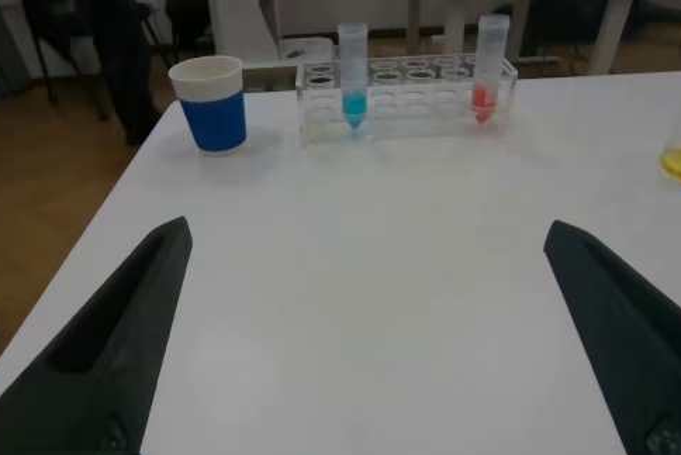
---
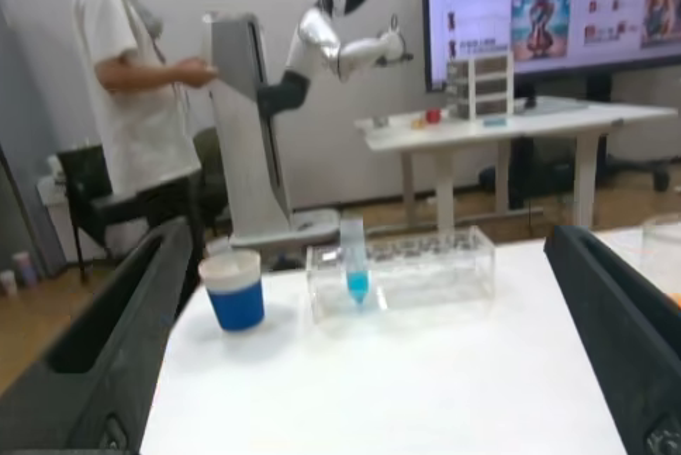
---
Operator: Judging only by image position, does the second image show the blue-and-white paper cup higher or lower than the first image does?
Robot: Lower.
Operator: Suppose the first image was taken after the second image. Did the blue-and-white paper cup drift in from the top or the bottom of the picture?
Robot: The bottom.
